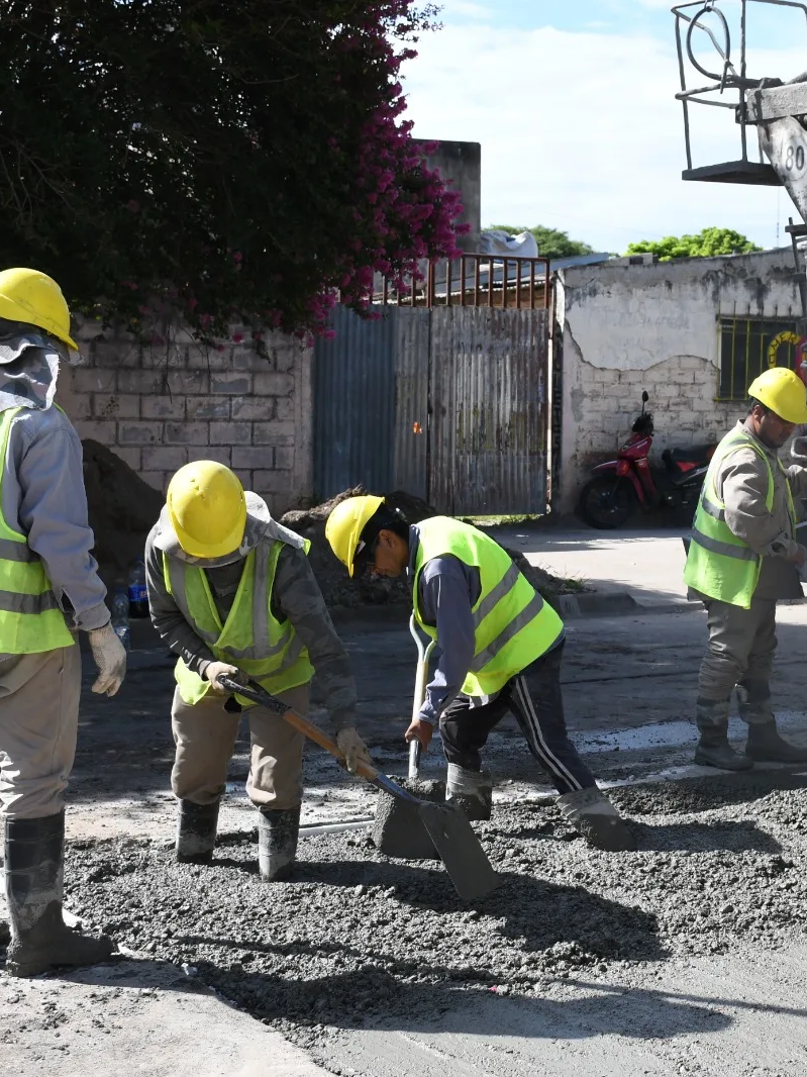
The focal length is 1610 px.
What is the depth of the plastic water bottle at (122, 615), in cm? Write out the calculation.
Edge pixels: (122, 588), (126, 650)
Actual size: about 39.2 cm
Size in pixels = sqrt((126 - 122)^2 + (650 - 588)^2) = 62 px
Depth = focal length * actual size / size in pixels = 1610 * 39.2 / 62 = 1017.9 cm
